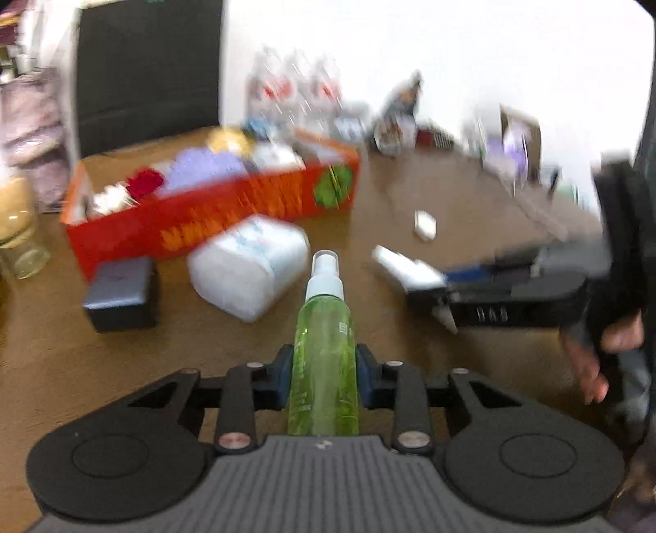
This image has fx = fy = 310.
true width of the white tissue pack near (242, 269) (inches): 3.5
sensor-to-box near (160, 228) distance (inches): 9.5
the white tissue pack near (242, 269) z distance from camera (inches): 8.1
